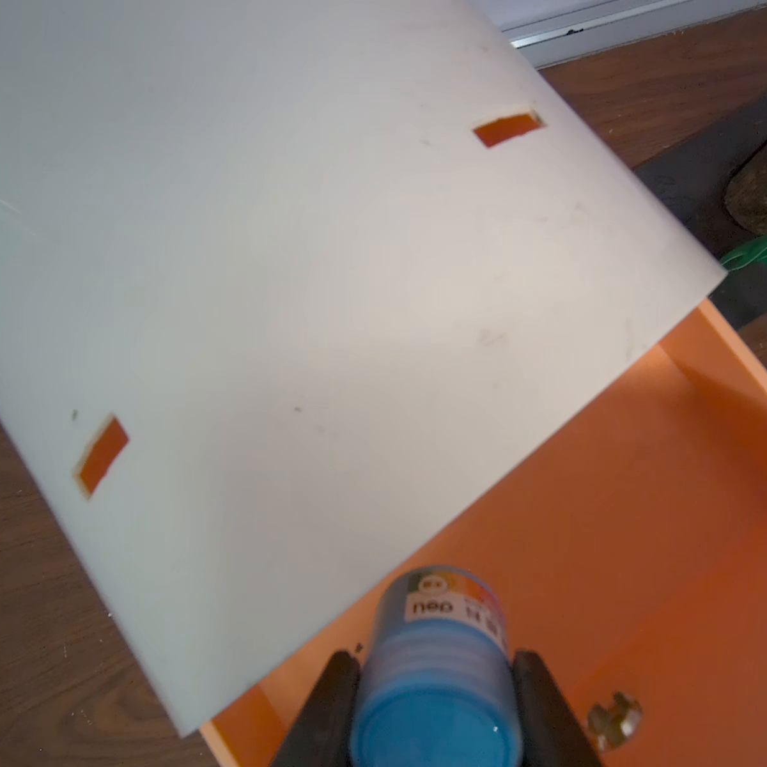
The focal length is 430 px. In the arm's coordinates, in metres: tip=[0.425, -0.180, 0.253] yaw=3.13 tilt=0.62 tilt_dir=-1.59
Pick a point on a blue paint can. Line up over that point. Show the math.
Blue paint can: pixel (438, 669)
Where the gripper would land: (431, 662)
Gap right in the image ≈ 0.001 m
Gap up in the image ≈ 0.006 m
Image right, in the arm's axes = (cos(yaw), sin(yaw)) = (cos(3.13), sin(3.13)) = (-1.000, 0.012)
Image up, in the arm's axes = (-sin(yaw), cos(yaw)) = (-0.012, -1.000)
Move = gap right × image right + gap up × image up = 0.001 × (-1.000, 0.012) + 0.006 × (-0.012, -1.000) = (-0.001, -0.006) m
New position = tip + move = (0.425, -0.180) + (-0.001, -0.006) = (0.424, -0.186) m
Distance to move = √((-0.001)² + (-0.006)²) = 0.006 m
Lined up before the move (within 0.02 m)? 0.006 < 0.02, so yes
